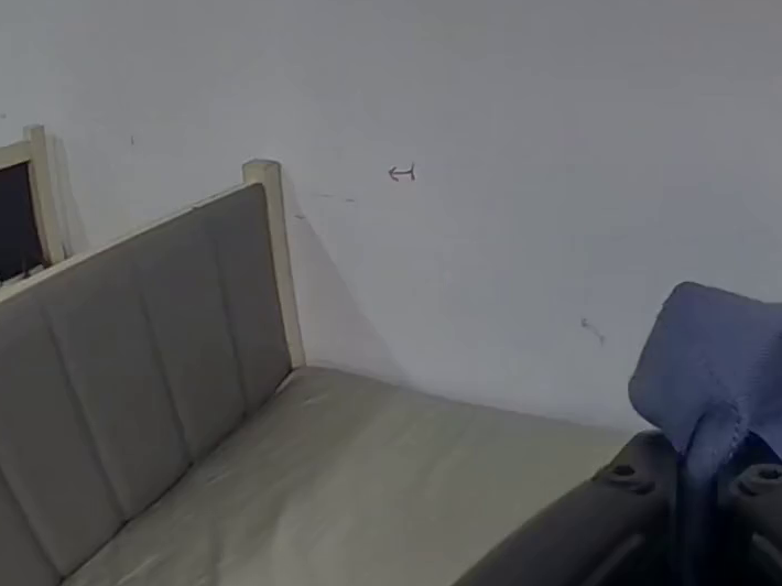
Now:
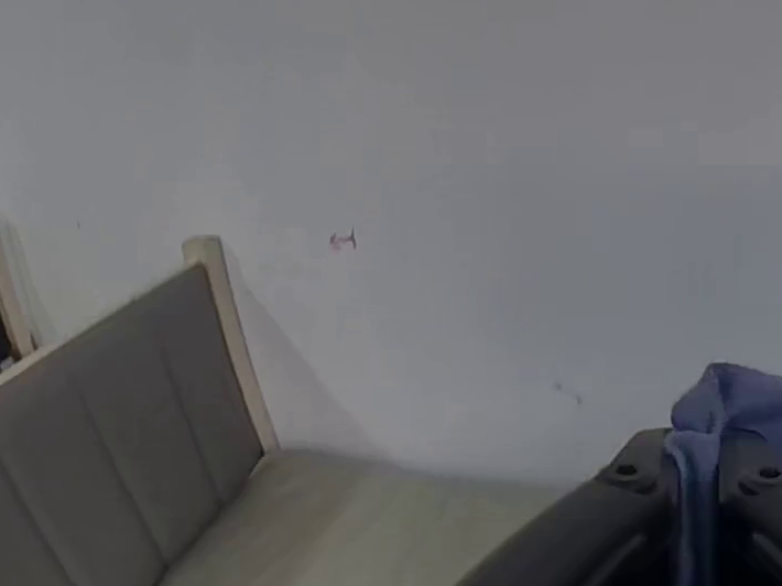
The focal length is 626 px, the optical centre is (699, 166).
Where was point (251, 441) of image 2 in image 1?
[282, 356]
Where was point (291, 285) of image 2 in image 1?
[342, 211]
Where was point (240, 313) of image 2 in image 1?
[286, 235]
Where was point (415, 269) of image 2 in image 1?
[466, 204]
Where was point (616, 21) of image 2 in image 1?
out of view
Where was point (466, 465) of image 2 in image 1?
[486, 396]
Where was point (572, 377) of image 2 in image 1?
[598, 317]
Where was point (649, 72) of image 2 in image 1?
[702, 46]
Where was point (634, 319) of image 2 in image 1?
[663, 268]
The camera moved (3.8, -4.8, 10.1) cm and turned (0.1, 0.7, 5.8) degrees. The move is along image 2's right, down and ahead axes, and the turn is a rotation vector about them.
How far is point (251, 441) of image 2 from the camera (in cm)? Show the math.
Match in image 1: (282, 356)
Lens distortion: too large to triangulate
Estimated depth ~ 83.6 cm
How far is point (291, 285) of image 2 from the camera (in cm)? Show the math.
Match in image 1: (342, 211)
Lens distortion: too large to triangulate
Estimated depth ~ 85.0 cm
